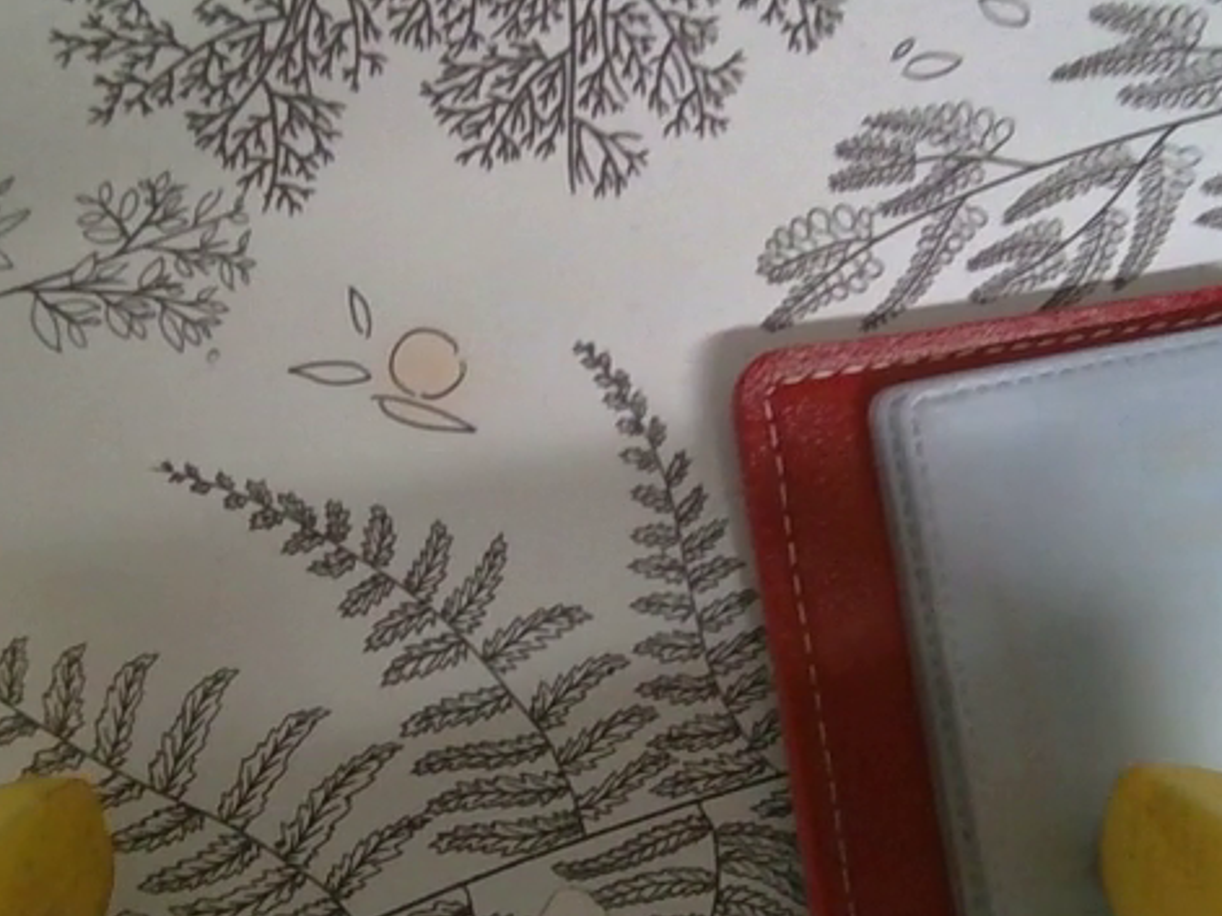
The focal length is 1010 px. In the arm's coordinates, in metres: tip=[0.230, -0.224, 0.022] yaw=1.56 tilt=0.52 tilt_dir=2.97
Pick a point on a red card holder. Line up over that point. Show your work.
Red card holder: at (880, 893)
Going straight down, the gripper lands at: (598, 791)
Gap right in the image ≈ 0.027 m
Gap up in the image ≈ -0.010 m
Image right, in the arm's axes = (cos(yaw), sin(yaw)) = (cos(1.56), sin(1.56)) = (0.011, 1.000)
Image up, in the arm's axes = (-sin(yaw), cos(yaw)) = (-1.000, 0.011)
Move = gap right × image right + gap up × image up = 0.027 × (0.011, 1.000) + (-0.010) × (-1.000, 0.011) = (0.010, 0.027) m
New position = tip + move = (0.230, -0.224) + (0.010, 0.027) = (0.240, -0.197) m
Length of the move = √(0.010² + 0.027²) = 0.029 m
Lined up before the move (within 0.02 m)? 0.029 ≥ 0.02, so no
